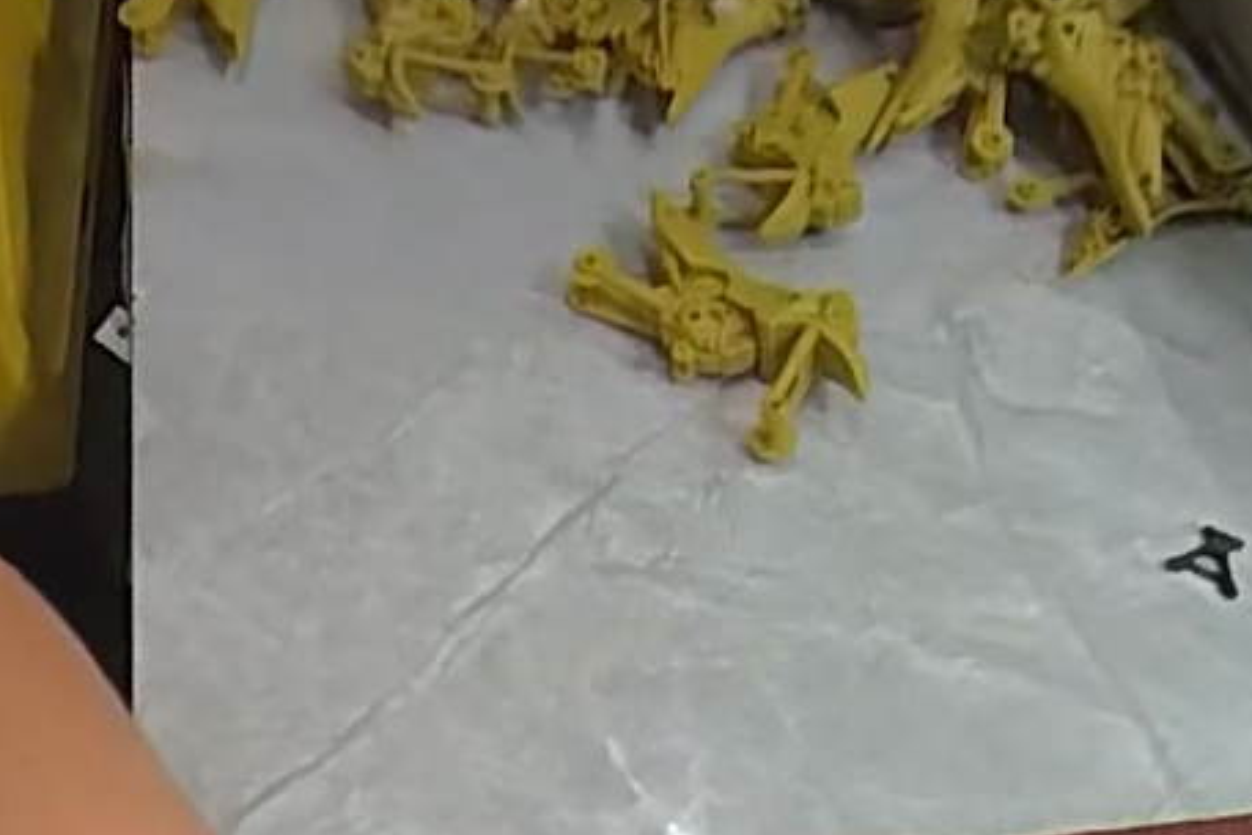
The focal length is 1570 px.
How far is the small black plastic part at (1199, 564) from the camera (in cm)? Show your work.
Edges: (1164, 560), (1239, 595)
Real size ≈ 2.3 cm
Apparent size = √((1239 − 1164)² + (595 − 560)²) = 83 px
Distance from the camera = focal length × real size / apparent size = 1570 × 2.3 / 83 = 43.5 cm
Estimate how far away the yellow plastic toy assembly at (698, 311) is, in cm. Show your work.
Edges: (650, 208), (867, 390)
Real size ≈ 8.8 cm
Apparent size = √((867 − 650)² + (390 − 208)²) = 283 px
Distance from the camera = focal length × real size / apparent size = 1570 × 8.8 / 283 = 48.8 cm
